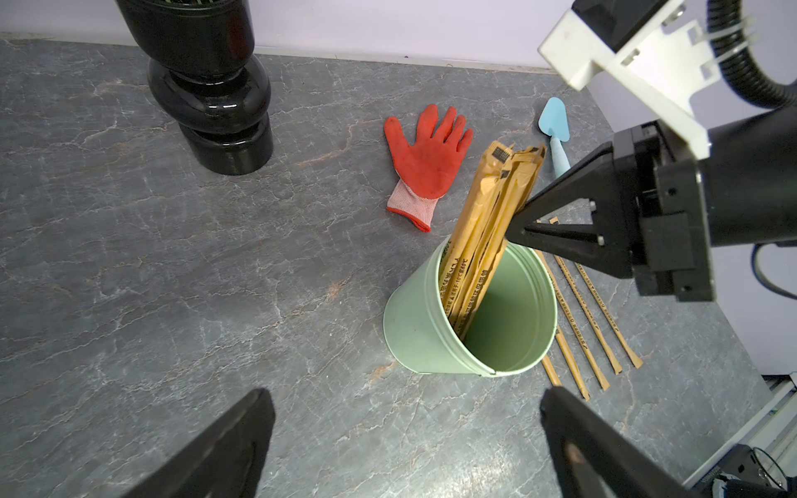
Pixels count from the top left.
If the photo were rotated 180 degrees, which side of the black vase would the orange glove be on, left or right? left
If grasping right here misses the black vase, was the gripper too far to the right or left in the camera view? right
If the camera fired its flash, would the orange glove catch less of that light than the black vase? yes
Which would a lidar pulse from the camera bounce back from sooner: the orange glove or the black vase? the black vase
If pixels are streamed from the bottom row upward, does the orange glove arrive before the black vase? yes
